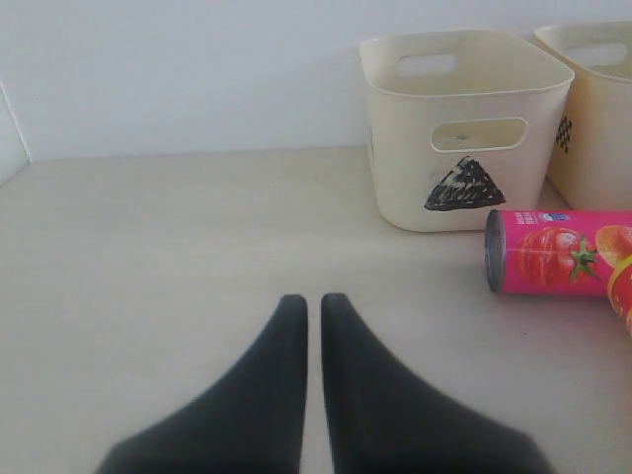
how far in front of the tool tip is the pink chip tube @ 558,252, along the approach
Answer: Approximately 22.6 cm.
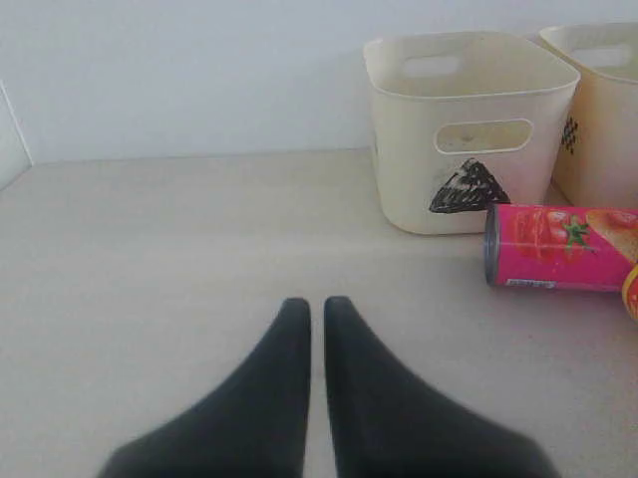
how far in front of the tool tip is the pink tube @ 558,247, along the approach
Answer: Approximately 22.9 cm.
